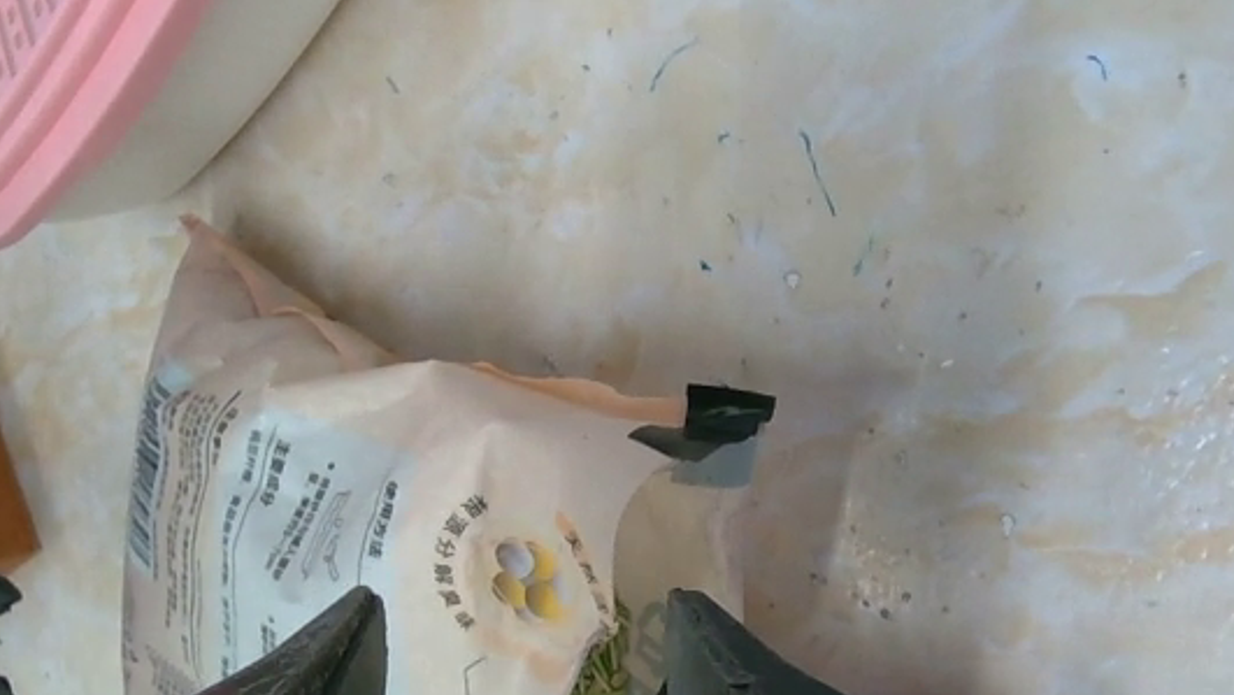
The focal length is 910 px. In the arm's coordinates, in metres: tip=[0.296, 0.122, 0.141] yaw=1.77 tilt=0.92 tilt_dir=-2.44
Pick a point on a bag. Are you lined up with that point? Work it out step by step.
Bag: at (524, 519)
Going straight down, the gripper lands at: (681, 551)
Gap right in the picture ≈ -0.027 m
Gap up in the picture ≈ 0.008 m
Picture right, in the arm's axes = (cos(yaw), sin(yaw)) = (cos(1.77), sin(1.77)) = (-0.198, 0.980)
Picture up, in the arm's axes = (-sin(yaw), cos(yaw)) = (-0.980, -0.198)
Move = gap right × picture right + gap up × picture up = -0.027 × (-0.198, 0.980) + 0.008 × (-0.980, -0.198) = (-0.002, -0.028) m
Goal = tip + move = (0.296, 0.122) + (-0.002, -0.028) = (0.294, 0.094) m
Length of the move = √((-0.002)² + (-0.028)²) = 0.028 m
Lined up (within 0.02 m)? 0.028 ≥ 0.02, so no
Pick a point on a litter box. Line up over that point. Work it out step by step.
Litter box: at (70, 89)
Going straight down, the gripper lands at: (681, 551)
Gap right in the picture ≈ -0.187 m
Gap up in the picture ≈ 0.121 m
Picture right, in the arm's axes = (cos(yaw), sin(yaw)) = (cos(1.77), sin(1.77)) = (-0.198, 0.980)
Picture up, in the arm's axes = (-sin(yaw), cos(yaw)) = (-0.980, -0.198)
Move = gap right × picture right + gap up × picture up = -0.187 × (-0.198, 0.980) + 0.121 × (-0.980, -0.198) = (-0.082, -0.207) m
Goal = tip + move = (0.296, 0.122) + (-0.082, -0.207) = (0.214, -0.085) m
Length of the move = √((-0.082)² + (-0.207)²) = 0.223 m
Already lined up (within 0.02 m)? 0.223 ≥ 0.02, so no
